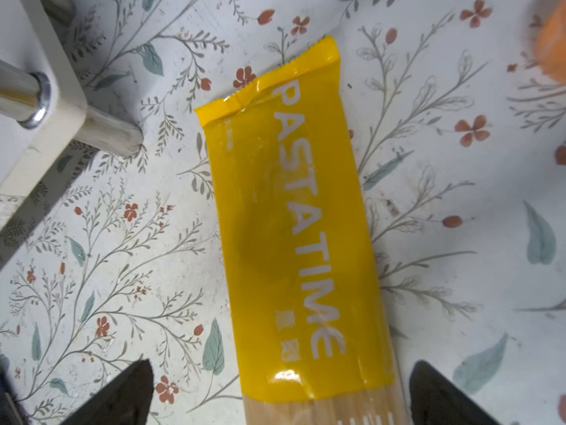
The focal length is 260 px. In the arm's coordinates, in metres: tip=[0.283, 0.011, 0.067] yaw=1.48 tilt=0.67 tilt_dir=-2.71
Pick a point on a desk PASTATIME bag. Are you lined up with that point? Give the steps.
Desk PASTATIME bag: pixel (293, 225)
Spot straight below the gripper: (299, 351)
Error right in the image ≈ -0.002 m
Error up in the image ≈ 0.053 m
Image right, in the arm's axes = (cos(yaw), sin(yaw)) = (cos(1.48), sin(1.48)) = (0.091, 0.996)
Image up, in the arm's axes = (-sin(yaw), cos(yaw)) = (-0.996, 0.091)
Move = error right × image right + error up × image up = -0.002 × (0.091, 0.996) + 0.053 × (-0.996, 0.091) = (-0.053, 0.003) m
Goal = tip + move = (0.283, 0.011) + (-0.053, 0.003) = (0.230, 0.014) m
Distance to move = √((-0.053)² + 0.003²) = 0.053 m
Lined up (within 0.02 m)? 0.053 ≥ 0.02, so no
